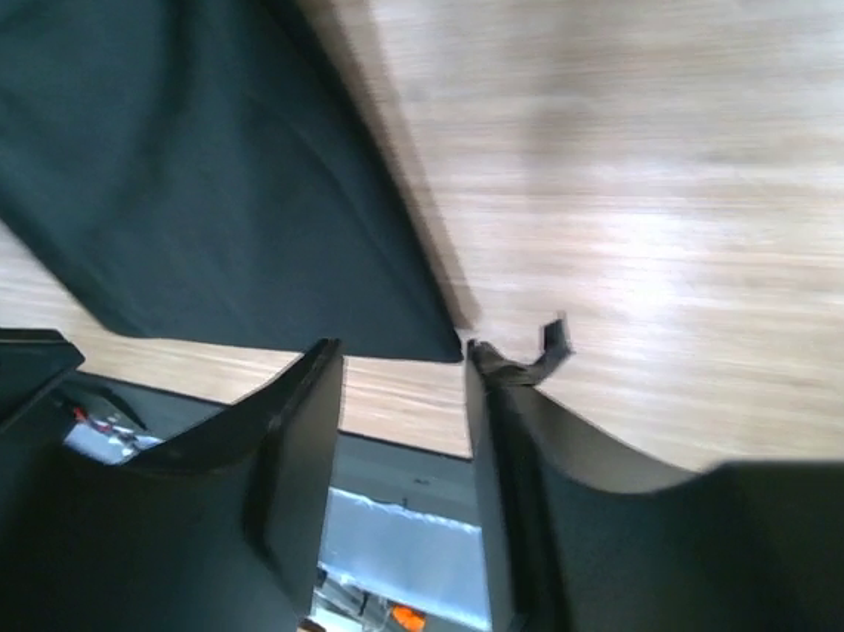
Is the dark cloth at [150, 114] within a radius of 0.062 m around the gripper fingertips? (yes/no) No
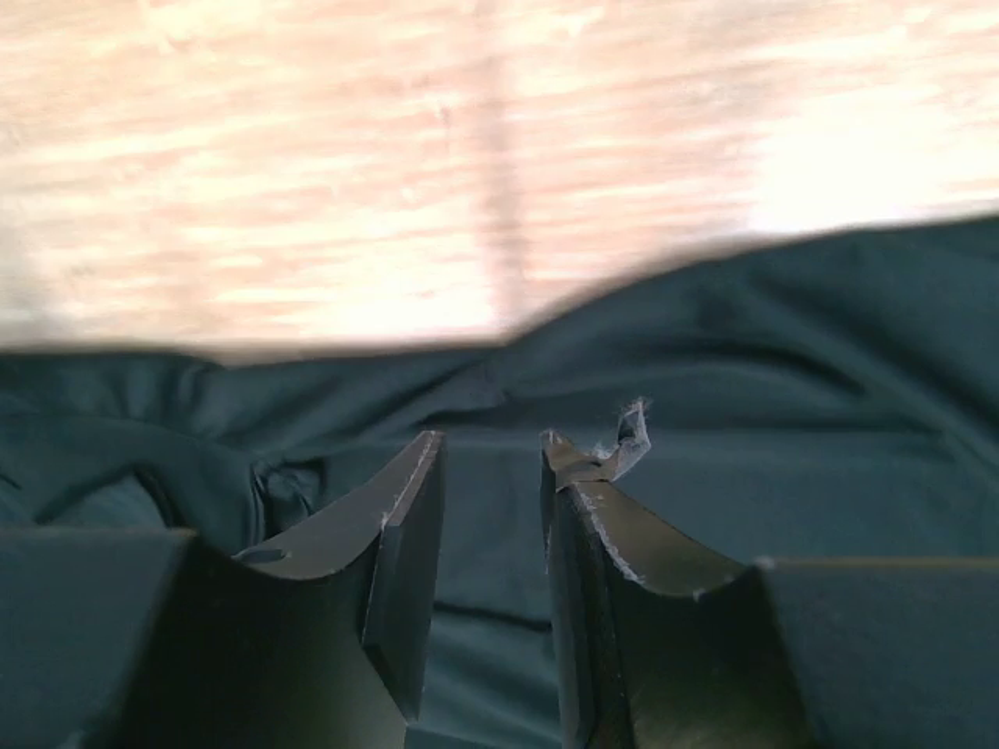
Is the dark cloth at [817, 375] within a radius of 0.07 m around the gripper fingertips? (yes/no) No
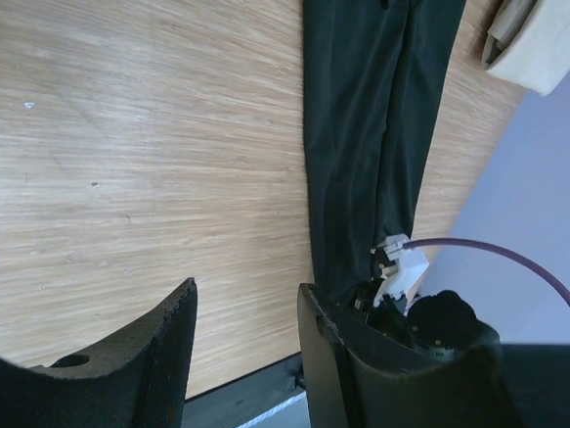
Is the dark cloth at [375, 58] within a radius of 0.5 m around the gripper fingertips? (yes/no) Yes
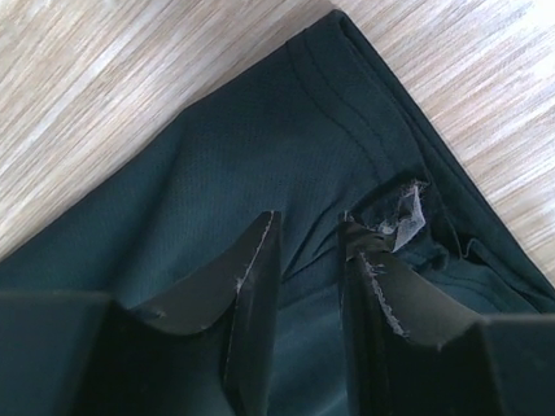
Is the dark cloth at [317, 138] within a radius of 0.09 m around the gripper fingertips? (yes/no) Yes
